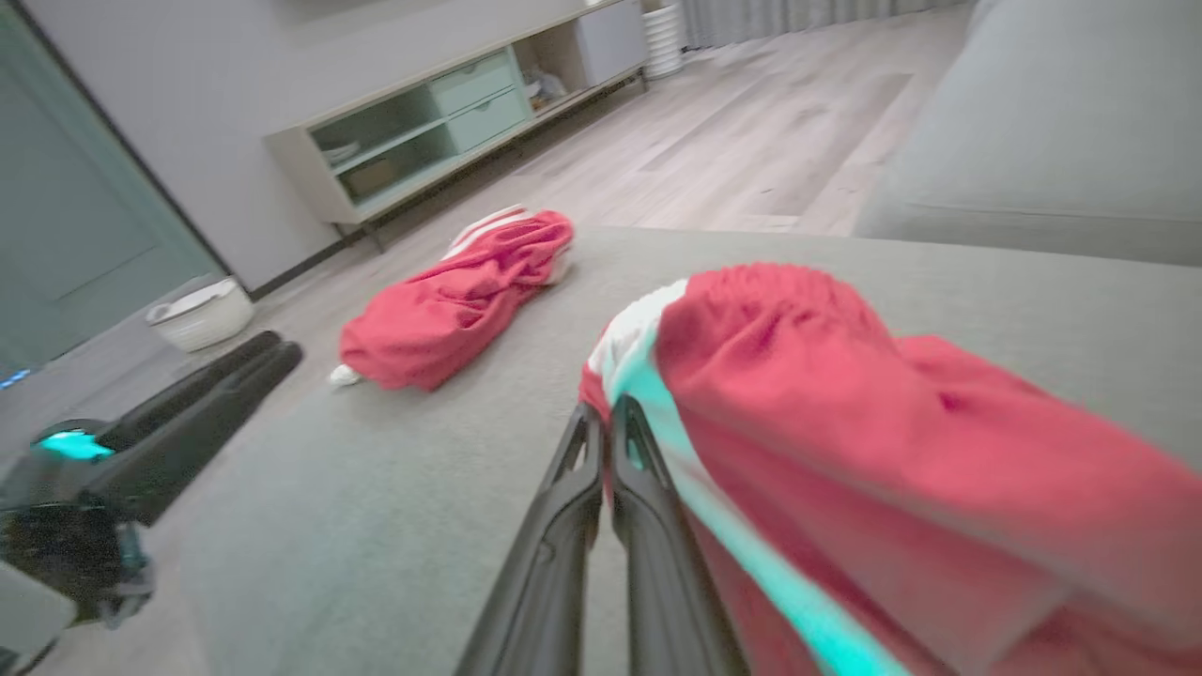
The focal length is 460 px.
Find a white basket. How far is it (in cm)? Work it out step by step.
Position in the image: (207, 317)
Edge pixels: (192, 293), (211, 343)
Span in the image = sqrt((211 - 192)**2 + (343 - 293)**2) = 53 px
True span ~ 19.4 cm
Distance = focal length * true span / span in the image = 460 * 19.4 / 53 = 168.4 cm
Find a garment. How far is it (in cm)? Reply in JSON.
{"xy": [432, 320], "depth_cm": 34.1}
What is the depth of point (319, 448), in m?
0.35
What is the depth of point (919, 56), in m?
1.92
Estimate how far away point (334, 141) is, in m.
1.89
